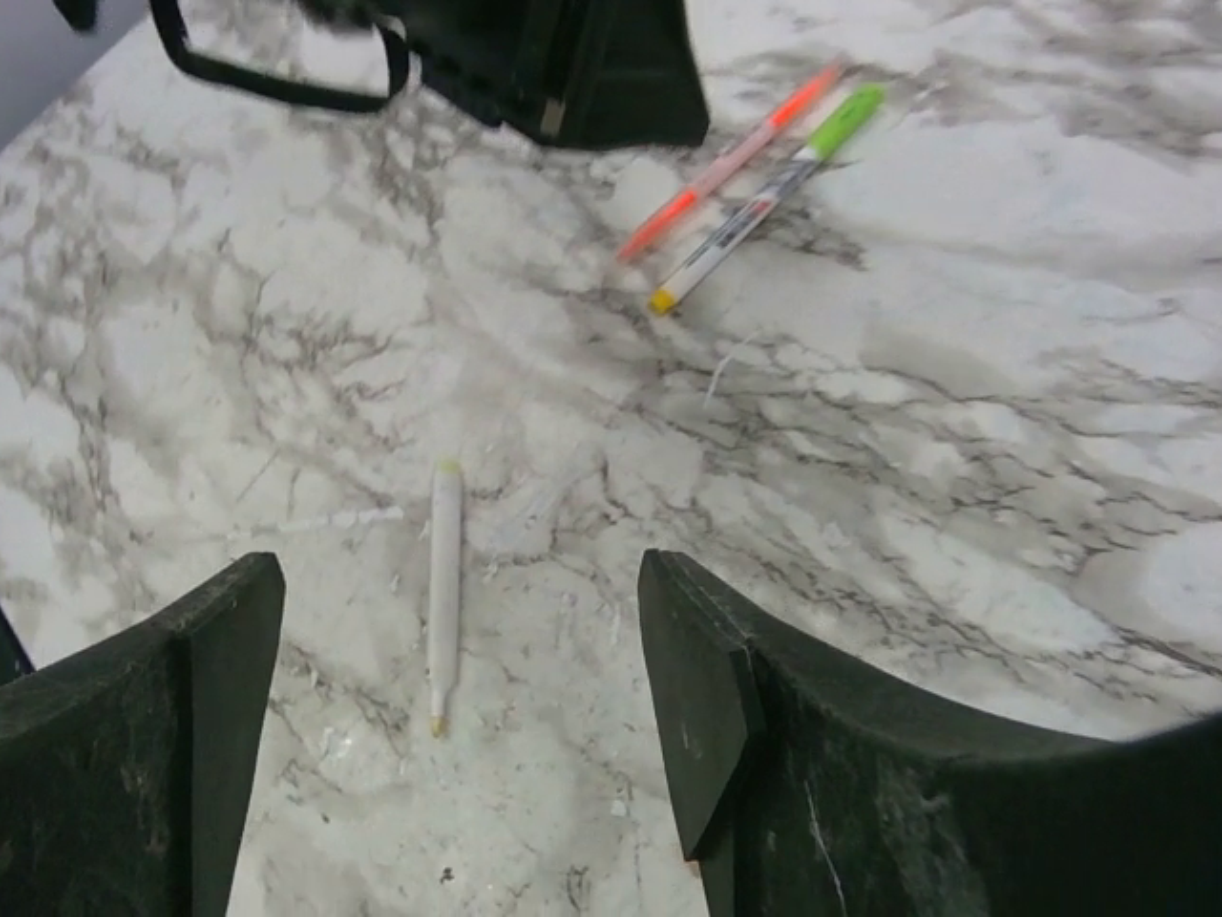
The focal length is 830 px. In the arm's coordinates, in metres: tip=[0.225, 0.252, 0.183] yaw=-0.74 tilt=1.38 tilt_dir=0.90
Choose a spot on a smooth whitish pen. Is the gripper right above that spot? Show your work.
Smooth whitish pen: at (445, 476)
Spot straight below the gripper: (628, 730)
Error right in the picture ≈ -0.069 m
Error up in the picture ≈ 0.108 m
Picture right, in the arm's axes = (cos(yaw), sin(yaw)) = (cos(-0.74), sin(-0.74)) = (0.738, -0.674)
Picture up, in the arm's axes = (-sin(yaw), cos(yaw)) = (0.674, 0.738)
Move = error right × picture right + error up × picture up = -0.069 × (0.738, -0.674) + 0.108 × (0.674, 0.738) = (0.022, 0.126) m
Target = tip + move = (0.225, 0.252) + (0.022, 0.126) = (0.247, 0.378) m
Distance to move = √(0.022² + 0.126²) = 0.128 m
Lined up (within 0.02 m)? 0.128 ≥ 0.02, so no
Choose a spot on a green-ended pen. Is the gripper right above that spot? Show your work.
Green-ended pen: at (850, 115)
Spot straight below the gripper: (628, 730)
Error right in the picture ≈ 0.122 m
Error up in the picture ≈ 0.251 m
Picture right, in the arm's axes = (cos(yaw), sin(yaw)) = (cos(-0.74), sin(-0.74)) = (0.738, -0.674)
Picture up, in the arm's axes = (-sin(yaw), cos(yaw)) = (0.674, 0.738)
Move = error right × picture right + error up × picture up = 0.122 × (0.738, -0.674) + 0.251 × (0.674, 0.738) = (0.259, 0.103) m
Target = tip + move = (0.225, 0.252) + (0.259, 0.103) = (0.484, 0.355) m
Distance to move = √(0.259² + 0.103²) = 0.279 m
Lined up (within 0.02 m)? 0.279 ≥ 0.02, so no
